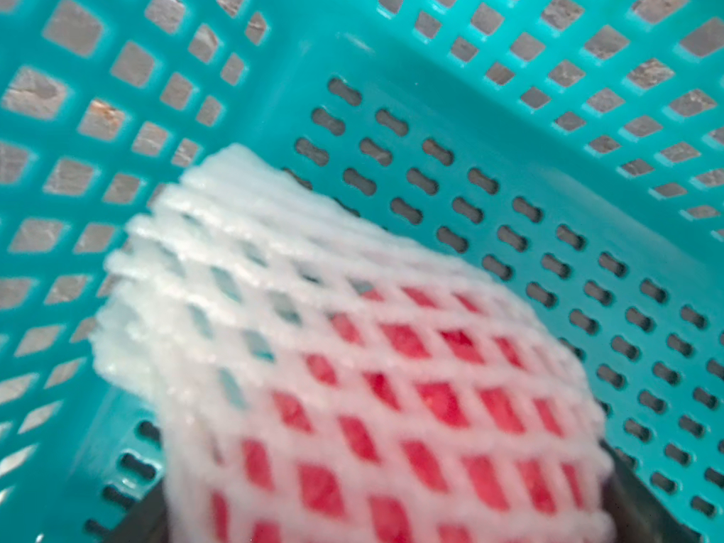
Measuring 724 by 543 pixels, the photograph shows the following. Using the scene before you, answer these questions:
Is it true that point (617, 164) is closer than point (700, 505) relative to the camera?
Yes

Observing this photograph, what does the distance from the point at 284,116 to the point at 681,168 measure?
99 millimetres

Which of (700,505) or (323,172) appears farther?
(700,505)

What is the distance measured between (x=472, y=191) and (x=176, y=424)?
0.298ft

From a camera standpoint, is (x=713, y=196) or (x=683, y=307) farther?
(x=683, y=307)

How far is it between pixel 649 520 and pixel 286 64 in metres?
0.114

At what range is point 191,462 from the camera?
7.1 cm

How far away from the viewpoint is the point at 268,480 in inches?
2.69

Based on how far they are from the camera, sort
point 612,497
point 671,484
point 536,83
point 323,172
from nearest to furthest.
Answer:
1. point 612,497
2. point 536,83
3. point 323,172
4. point 671,484

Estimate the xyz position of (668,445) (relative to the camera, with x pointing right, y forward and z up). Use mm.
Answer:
(93, 147, -48)

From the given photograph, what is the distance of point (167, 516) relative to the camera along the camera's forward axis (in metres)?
0.069

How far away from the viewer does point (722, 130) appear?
3.63 inches

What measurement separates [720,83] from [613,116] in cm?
2.3

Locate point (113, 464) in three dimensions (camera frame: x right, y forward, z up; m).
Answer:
(-0.066, 0.141, -0.047)

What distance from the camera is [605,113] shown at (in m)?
0.102

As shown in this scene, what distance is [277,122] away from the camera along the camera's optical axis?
12.5cm

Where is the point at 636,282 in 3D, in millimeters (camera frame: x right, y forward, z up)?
(81, 137, -2)

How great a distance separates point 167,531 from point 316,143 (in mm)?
87

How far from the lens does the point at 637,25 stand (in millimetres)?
76

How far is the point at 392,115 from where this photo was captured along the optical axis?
12.7cm

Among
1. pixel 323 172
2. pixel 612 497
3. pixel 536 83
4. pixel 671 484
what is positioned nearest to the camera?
pixel 612 497

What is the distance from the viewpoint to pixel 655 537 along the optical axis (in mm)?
63

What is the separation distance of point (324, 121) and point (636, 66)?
76 mm
